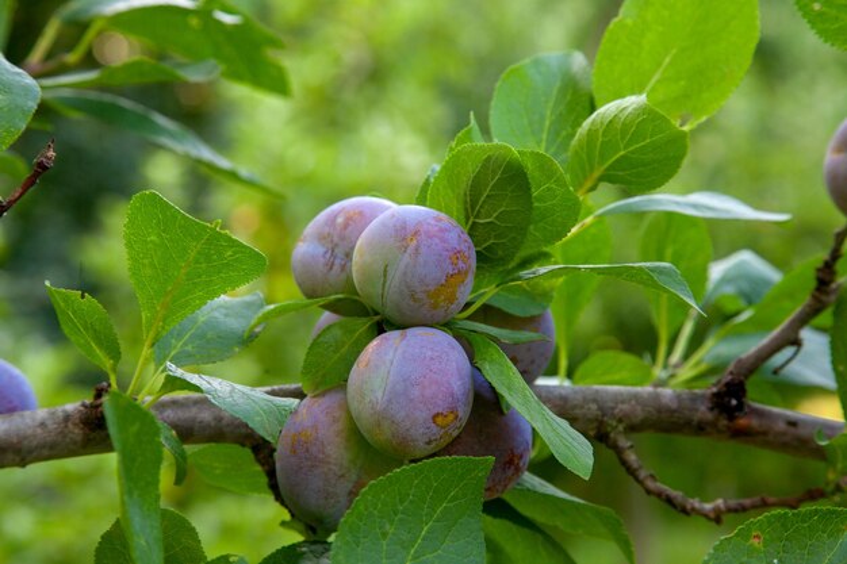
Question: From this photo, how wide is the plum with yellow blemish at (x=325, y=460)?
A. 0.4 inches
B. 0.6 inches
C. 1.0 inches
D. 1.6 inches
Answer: D

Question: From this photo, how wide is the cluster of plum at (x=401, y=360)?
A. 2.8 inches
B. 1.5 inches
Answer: A

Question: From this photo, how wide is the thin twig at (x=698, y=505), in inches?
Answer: 0.2 inches.

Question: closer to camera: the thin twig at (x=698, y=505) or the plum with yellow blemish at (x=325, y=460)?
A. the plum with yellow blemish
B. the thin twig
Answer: A

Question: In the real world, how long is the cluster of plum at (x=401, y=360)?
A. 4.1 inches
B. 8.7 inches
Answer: A

